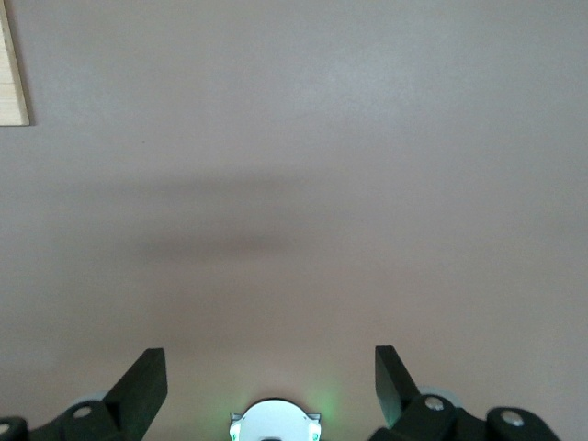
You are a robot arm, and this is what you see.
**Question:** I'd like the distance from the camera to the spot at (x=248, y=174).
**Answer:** about 0.606 m

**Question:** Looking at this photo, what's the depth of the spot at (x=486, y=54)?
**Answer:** about 0.553 m

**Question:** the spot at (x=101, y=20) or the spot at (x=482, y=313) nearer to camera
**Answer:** the spot at (x=101, y=20)

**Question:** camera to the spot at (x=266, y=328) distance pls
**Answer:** about 0.684 m

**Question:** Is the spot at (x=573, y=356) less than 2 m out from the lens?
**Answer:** yep

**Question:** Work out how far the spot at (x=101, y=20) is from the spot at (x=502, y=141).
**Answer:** about 0.669 m

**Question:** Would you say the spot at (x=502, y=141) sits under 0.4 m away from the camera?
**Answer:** nope

